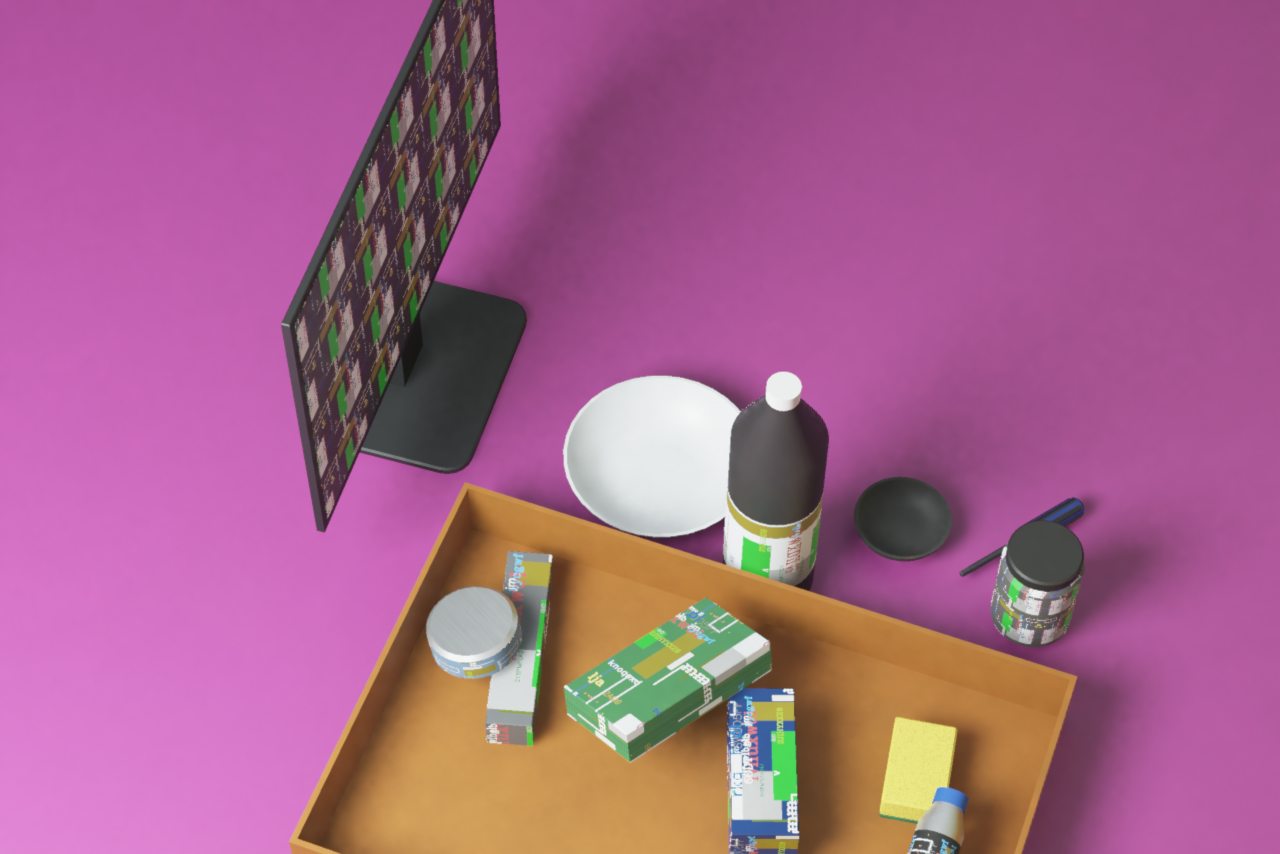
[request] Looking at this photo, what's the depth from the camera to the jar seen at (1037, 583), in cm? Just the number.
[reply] 244
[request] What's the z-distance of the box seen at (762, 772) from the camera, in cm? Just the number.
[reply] 238
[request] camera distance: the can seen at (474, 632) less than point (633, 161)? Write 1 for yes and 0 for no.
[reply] 1
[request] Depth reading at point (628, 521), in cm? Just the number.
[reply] 259
